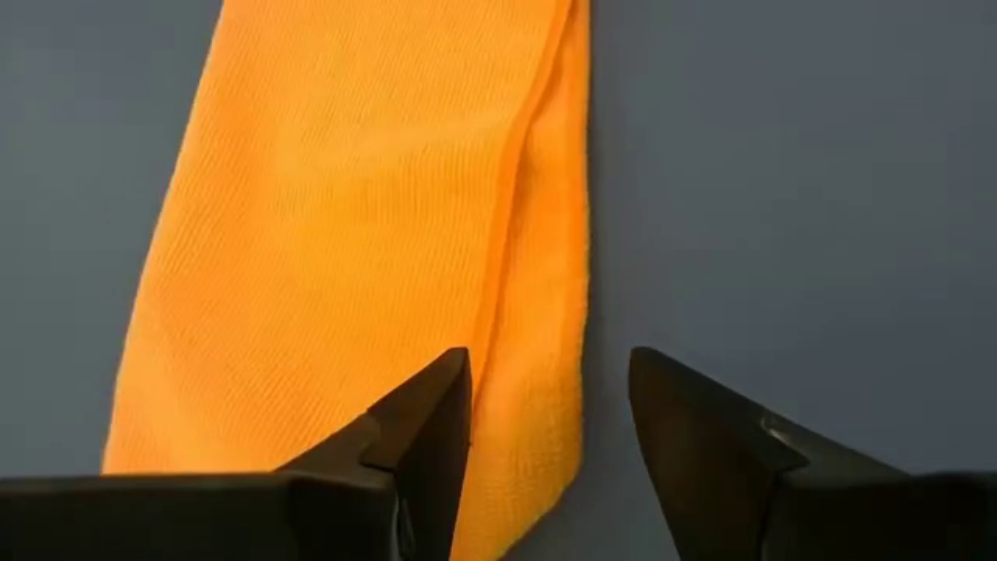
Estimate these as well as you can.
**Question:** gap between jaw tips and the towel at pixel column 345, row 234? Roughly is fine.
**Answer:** about 8 centimeters

